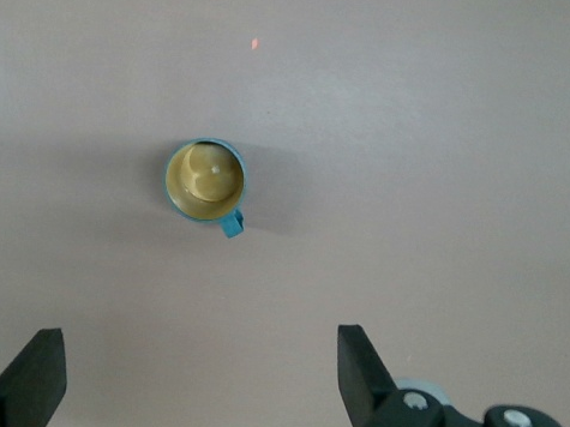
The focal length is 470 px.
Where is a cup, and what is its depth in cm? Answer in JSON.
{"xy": [203, 181], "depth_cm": 52.3}
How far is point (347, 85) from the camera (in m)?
0.53
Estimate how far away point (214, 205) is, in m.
0.52
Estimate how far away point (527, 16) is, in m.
0.51
